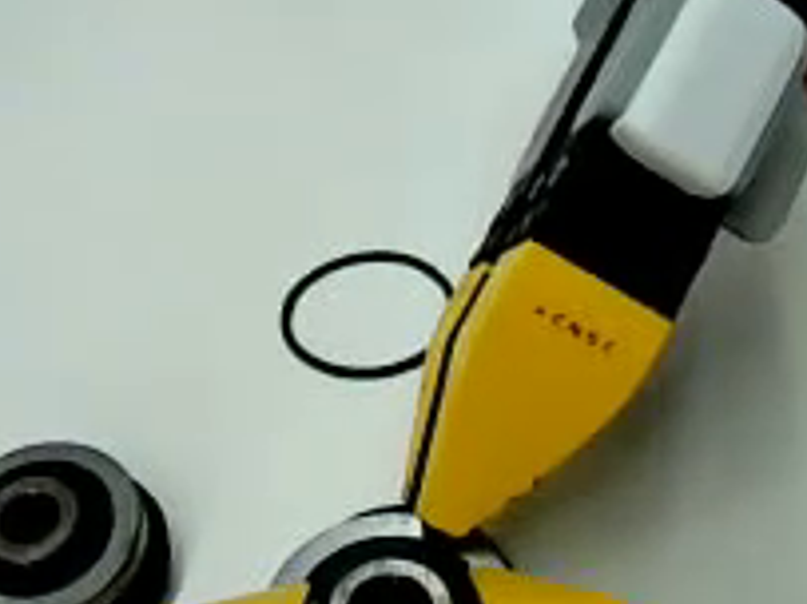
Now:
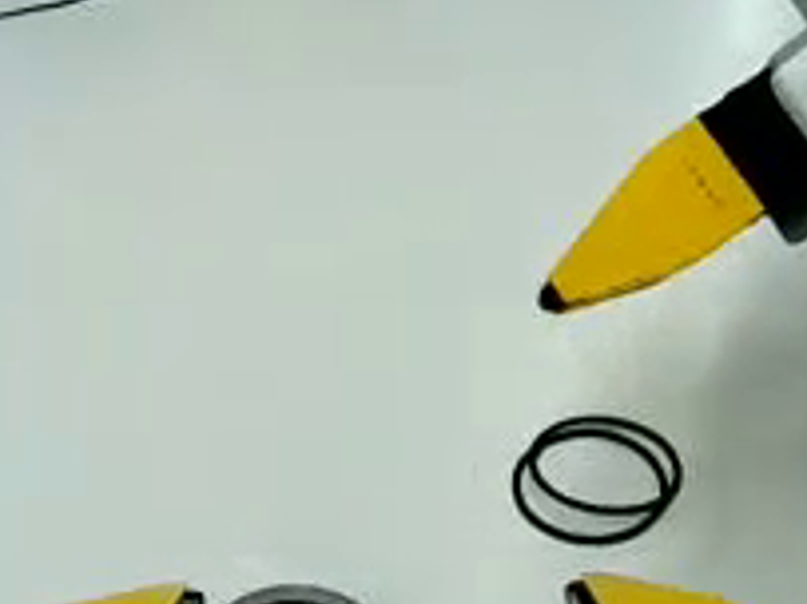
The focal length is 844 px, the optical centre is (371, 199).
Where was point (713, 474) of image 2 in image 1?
hidden
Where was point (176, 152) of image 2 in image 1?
out of view
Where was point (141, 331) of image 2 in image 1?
out of view
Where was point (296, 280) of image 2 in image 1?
[67, 149]
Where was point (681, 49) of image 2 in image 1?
out of view
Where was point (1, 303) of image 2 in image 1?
out of view
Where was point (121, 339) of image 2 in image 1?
out of view
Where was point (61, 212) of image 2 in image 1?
out of view
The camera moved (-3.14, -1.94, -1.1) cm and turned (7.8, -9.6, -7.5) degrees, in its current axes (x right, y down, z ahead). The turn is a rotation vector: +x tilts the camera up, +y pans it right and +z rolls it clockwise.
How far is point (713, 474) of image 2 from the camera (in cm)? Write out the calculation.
Match in image 1: hidden, so can't triangulate
Depth by eye ≈ 21.5 cm
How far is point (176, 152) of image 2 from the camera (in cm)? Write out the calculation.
Match in image 1: out of view, so can't triangulate
Depth by eye ≈ 44.5 cm
